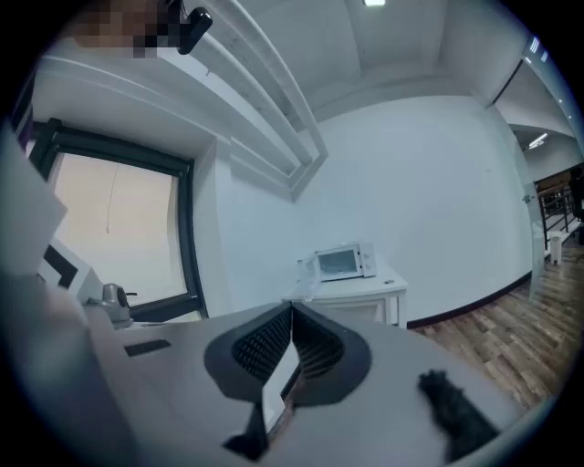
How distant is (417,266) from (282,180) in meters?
1.621

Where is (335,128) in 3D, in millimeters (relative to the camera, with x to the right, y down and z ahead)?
(483, -1248, 1347)

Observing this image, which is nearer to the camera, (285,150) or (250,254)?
(250,254)

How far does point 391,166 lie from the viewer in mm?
1113

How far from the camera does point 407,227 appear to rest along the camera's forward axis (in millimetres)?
1062

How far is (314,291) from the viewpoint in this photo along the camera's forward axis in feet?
2.712

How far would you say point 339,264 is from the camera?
3.577ft

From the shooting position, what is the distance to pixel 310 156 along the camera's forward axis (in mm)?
1377

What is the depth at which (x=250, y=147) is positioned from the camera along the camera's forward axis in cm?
104.4

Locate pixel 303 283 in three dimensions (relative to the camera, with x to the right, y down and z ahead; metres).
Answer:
(0.051, 0.267, 0.730)

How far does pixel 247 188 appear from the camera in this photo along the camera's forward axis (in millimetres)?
920

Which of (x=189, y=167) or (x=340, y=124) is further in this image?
(x=340, y=124)

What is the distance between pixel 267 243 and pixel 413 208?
1.336m

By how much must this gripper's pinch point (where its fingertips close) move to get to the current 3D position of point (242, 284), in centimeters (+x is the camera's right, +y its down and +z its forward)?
(-24.6, 18.9, 52.2)

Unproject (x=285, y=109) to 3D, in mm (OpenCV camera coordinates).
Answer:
(-133, -1862, 1643)

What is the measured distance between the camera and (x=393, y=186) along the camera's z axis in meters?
1.110

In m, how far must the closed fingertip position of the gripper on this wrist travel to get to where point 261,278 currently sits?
0.792

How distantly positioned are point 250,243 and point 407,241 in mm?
1331

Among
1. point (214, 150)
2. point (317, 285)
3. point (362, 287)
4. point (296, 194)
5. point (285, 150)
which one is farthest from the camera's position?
point (296, 194)

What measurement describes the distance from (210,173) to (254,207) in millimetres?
369

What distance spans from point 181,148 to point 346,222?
1449 mm

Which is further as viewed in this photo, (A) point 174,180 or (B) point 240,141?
(B) point 240,141

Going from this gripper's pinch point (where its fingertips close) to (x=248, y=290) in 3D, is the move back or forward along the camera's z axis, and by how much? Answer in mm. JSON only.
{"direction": "forward", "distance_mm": 548}

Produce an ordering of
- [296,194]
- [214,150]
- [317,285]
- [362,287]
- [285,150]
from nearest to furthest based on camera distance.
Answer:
[214,150] → [362,287] → [317,285] → [285,150] → [296,194]

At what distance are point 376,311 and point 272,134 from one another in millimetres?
1958

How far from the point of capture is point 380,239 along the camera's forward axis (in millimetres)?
1171

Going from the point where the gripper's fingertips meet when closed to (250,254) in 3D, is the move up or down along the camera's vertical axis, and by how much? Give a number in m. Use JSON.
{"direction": "down", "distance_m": 0.065}
